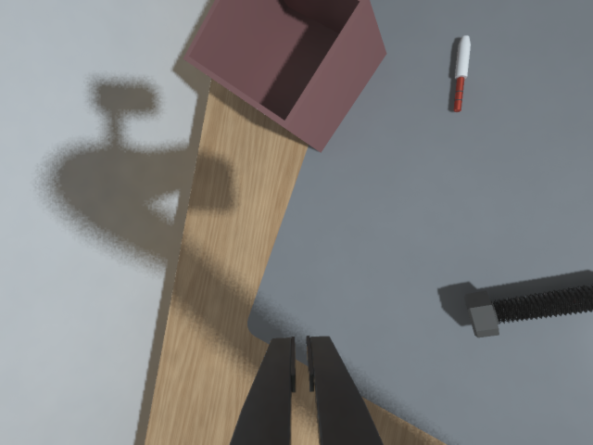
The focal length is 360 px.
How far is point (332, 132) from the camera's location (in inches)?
14.14

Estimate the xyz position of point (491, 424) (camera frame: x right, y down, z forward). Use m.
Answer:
(0.163, 0.168, 0.301)

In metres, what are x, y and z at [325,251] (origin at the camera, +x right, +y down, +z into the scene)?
(0.029, 0.029, 0.363)

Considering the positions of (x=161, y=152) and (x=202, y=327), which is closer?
(x=202, y=327)

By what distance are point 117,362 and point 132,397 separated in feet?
0.263

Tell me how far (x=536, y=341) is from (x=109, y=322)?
0.477m

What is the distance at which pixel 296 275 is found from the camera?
37.3 centimetres

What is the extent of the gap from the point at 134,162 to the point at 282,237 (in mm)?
228

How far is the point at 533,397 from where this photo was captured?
11.44 inches

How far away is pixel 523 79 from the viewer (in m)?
0.302

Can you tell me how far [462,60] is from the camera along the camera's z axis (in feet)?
1.022

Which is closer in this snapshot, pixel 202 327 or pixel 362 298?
pixel 362 298

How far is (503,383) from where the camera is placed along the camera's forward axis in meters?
0.299

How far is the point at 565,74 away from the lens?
291 mm

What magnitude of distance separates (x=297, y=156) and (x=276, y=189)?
0.138 ft

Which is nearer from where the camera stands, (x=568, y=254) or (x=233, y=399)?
(x=568, y=254)

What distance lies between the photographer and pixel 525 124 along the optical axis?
300 mm
